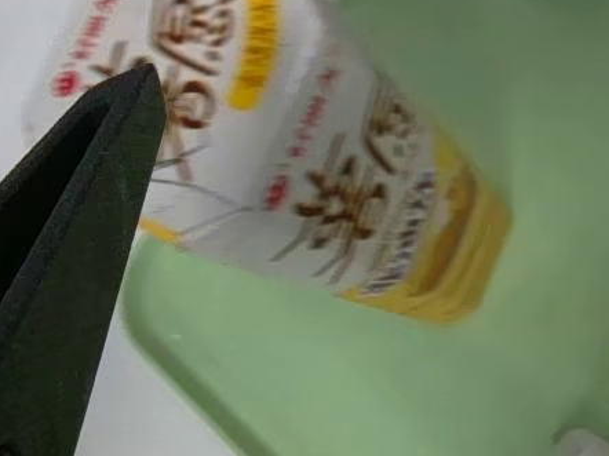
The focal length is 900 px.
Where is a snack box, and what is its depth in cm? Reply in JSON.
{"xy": [280, 167], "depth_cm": 17.8}
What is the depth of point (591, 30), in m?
0.384
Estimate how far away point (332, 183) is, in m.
0.202
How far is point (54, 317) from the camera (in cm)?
8.4
